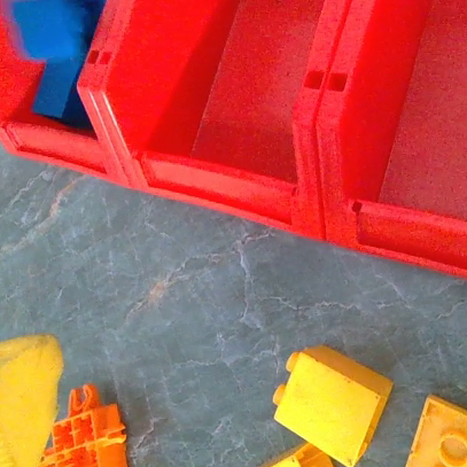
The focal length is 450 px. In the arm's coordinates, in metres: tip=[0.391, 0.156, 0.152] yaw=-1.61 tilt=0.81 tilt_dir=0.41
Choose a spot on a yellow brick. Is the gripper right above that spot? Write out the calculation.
Yellow brick: at (332, 399)
Where the gripper would land: (406, 330)
Error right in the picture ≈ -0.027 m
Error up in the picture ≈ -0.027 m
Picture right, in the arm's axes = (cos(yaw), sin(yaw)) = (cos(-1.61), sin(-1.61)) = (-0.039, -0.999)
Picture up, in the arm's axes = (-sin(yaw), cos(yaw)) = (0.999, -0.039)
Move = error right × picture right + error up × picture up = -0.027 × (-0.039, -0.999) + (-0.027) × (0.999, -0.039) = (-0.026, 0.028) m
Target = tip + move = (0.391, 0.156) + (-0.026, 0.028) = (0.365, 0.184) m
Distance to move = √((-0.026)² + 0.028²) = 0.038 m
Lined up (within 0.02 m)? 0.038 ≥ 0.02, so no
